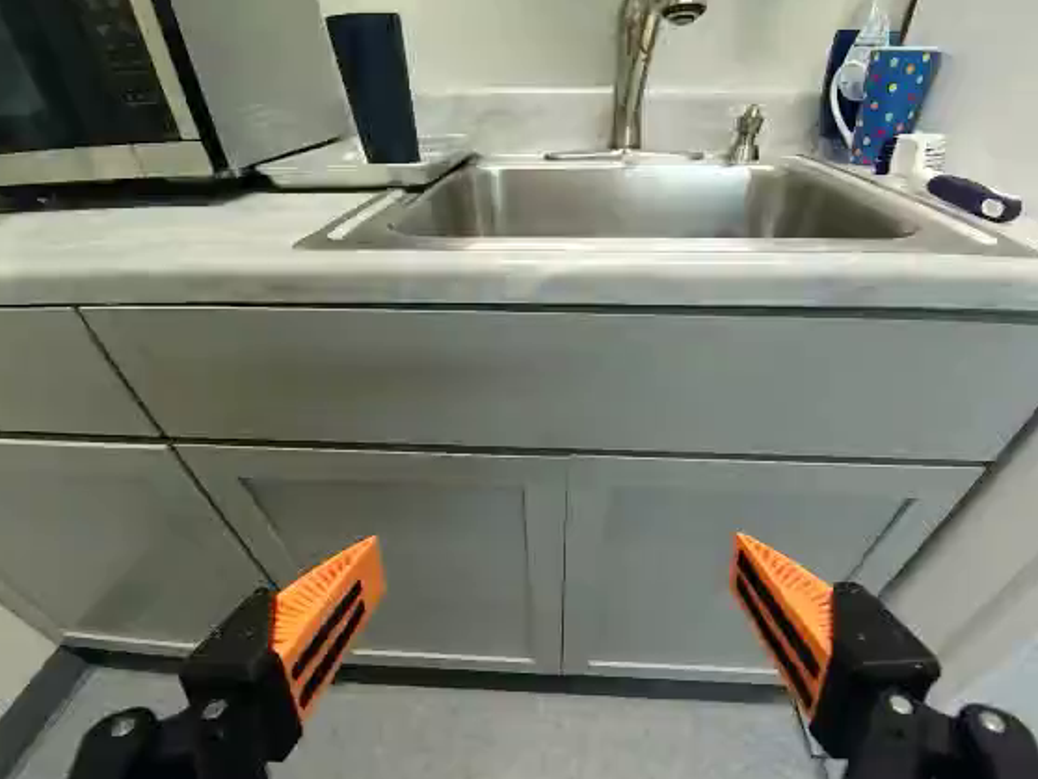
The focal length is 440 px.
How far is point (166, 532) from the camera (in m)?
0.630
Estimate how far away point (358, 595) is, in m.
0.162
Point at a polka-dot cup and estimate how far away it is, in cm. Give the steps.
Position in the image: (901, 73)
Endpoints: (865, 99), (919, 111)
Apparent size = √((919 - 865)² + (111 - 99)²) = 55 px
Physical size ≈ 7.6 cm
Distance from the camera = focal length × physical size / apparent size = 440 × 7.6 / 55 = 60.8 cm
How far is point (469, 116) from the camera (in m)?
0.762
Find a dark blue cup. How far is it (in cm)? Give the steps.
Position in the image: (369, 39)
Endpoints: (346, 93), (408, 83)
Apparent size = √((408 - 346)² + (93 - 83)²) = 63 px
Physical size ≈ 7.6 cm
Distance from the camera = focal length × physical size / apparent size = 440 × 7.6 / 63 = 53.1 cm
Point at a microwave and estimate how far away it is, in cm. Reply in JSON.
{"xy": [71, 82], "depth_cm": 44.8}
